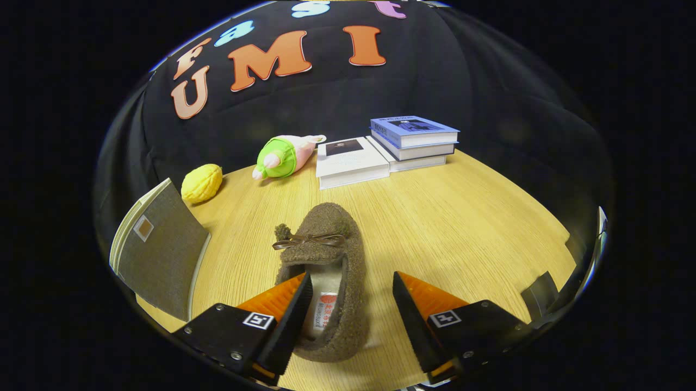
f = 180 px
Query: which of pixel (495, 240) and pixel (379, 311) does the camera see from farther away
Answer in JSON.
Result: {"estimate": "pixel (495, 240)"}
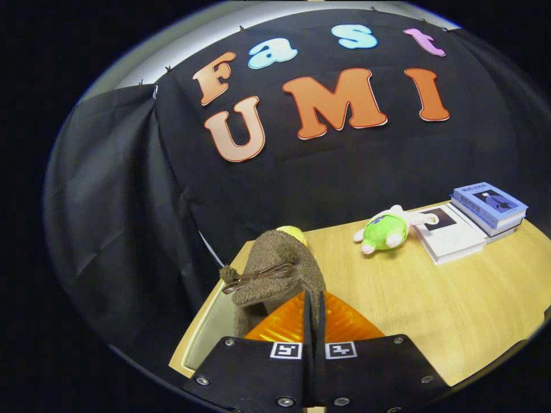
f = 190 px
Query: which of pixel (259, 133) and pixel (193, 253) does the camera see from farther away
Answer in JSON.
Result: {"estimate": "pixel (193, 253)"}
